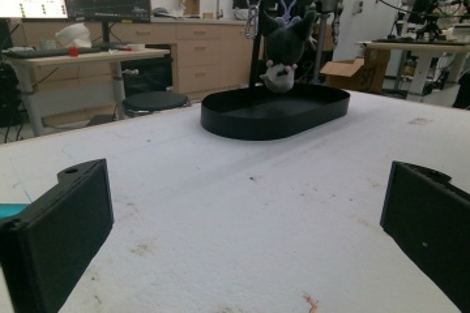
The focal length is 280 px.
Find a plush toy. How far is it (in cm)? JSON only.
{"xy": [286, 35], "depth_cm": 44.2}
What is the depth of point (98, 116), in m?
2.284
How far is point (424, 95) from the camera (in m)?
1.949
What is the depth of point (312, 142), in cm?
36.2
